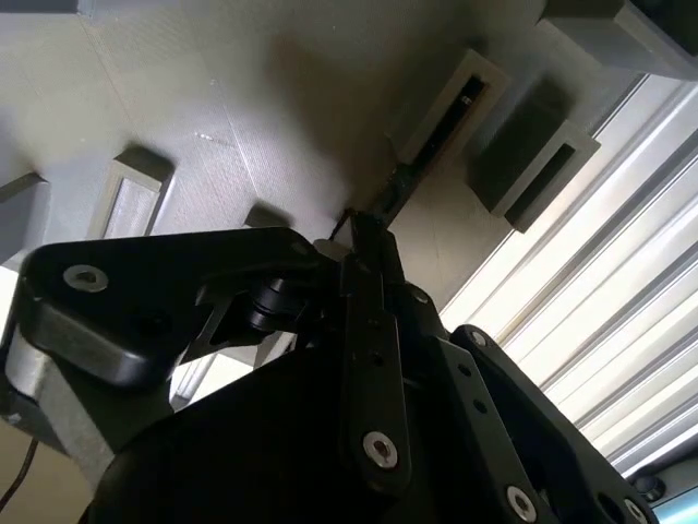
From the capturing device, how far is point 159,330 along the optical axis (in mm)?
71

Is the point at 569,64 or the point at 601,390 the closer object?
the point at 569,64

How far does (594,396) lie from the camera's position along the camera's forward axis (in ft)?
0.75

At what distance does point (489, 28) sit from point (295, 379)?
12.1 cm

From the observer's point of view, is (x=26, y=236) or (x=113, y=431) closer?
(x=113, y=431)

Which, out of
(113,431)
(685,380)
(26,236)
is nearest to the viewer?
(113,431)

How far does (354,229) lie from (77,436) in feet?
0.30

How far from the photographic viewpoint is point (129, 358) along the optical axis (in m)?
0.07

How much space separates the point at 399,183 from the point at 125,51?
0.322 ft

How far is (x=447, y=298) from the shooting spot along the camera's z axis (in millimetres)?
191

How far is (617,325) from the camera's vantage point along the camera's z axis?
20.3cm

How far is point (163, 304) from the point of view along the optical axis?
76 millimetres

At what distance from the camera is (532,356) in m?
0.21

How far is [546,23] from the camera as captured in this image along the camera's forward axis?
13.3 cm

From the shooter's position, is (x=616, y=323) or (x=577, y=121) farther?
(x=616, y=323)

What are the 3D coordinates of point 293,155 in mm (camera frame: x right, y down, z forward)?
(-19, -37, 151)

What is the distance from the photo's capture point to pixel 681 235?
179 mm

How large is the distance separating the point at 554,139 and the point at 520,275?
7.4 centimetres

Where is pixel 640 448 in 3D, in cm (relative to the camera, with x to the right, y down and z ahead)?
(17.2, 11.0, 25.1)

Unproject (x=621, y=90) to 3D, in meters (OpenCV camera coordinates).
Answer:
(0.094, -0.059, 0.147)

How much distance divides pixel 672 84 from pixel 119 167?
19.1cm

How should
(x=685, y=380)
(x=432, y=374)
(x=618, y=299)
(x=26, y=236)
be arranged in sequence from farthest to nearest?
(x=685, y=380) → (x=618, y=299) → (x=26, y=236) → (x=432, y=374)

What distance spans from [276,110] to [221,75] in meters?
0.02
